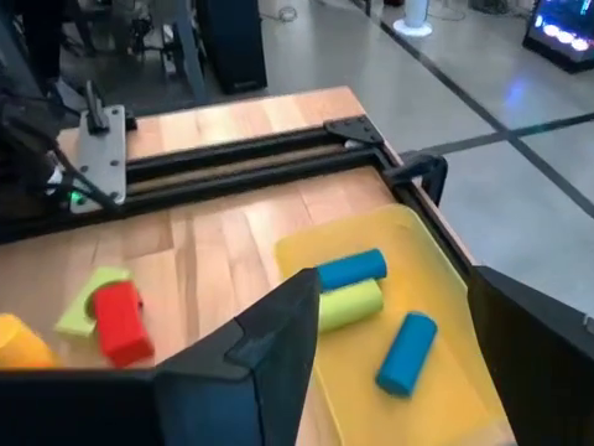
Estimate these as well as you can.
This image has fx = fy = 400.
- Along the tool's pointing axis, how far past the tip is the yellow tray seen at [365, 236] (centimetres)?
- About 24.6 centimeters
